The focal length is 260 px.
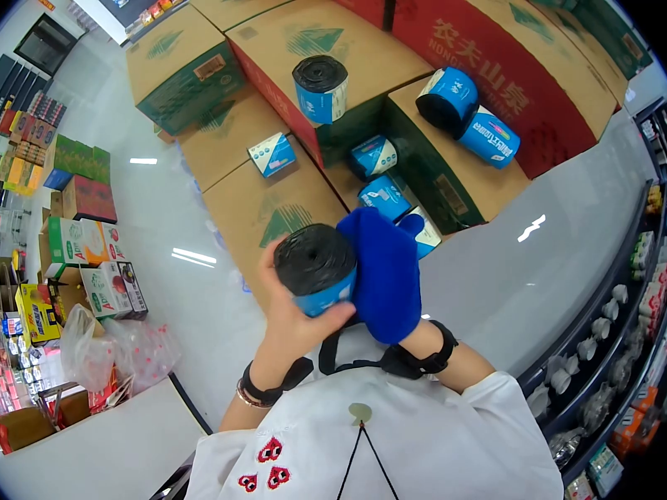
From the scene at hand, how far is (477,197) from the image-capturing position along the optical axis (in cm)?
34.6

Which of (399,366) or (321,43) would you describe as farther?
(321,43)

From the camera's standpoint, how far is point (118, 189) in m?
1.597

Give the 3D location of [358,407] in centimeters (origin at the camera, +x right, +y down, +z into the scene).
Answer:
(3.3, 18.9, 26.8)

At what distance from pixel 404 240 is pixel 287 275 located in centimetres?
11.5

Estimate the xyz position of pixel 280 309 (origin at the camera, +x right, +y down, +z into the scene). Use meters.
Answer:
(-0.056, 0.063, 0.265)

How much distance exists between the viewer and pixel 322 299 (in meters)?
0.231

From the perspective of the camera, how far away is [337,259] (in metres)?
0.228

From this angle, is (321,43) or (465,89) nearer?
(465,89)

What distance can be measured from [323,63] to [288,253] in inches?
10.46

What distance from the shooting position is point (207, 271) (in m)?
1.509

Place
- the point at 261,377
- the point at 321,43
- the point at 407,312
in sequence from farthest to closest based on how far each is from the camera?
the point at 321,43 > the point at 261,377 > the point at 407,312

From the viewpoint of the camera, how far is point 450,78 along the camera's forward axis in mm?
293

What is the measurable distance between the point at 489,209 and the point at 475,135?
0.120 m

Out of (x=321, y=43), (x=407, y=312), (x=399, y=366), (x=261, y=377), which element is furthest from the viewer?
(x=321, y=43)

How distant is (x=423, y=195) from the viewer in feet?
1.631

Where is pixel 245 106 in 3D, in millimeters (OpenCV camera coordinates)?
(-225, -381, 570)

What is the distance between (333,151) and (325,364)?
1.334ft

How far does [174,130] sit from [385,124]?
55.1cm

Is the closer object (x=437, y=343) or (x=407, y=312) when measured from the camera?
(x=407, y=312)

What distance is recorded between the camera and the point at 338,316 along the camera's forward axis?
0.793 feet

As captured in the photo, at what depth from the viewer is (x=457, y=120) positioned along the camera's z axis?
1.025 ft

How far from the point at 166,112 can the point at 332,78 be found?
0.478 meters
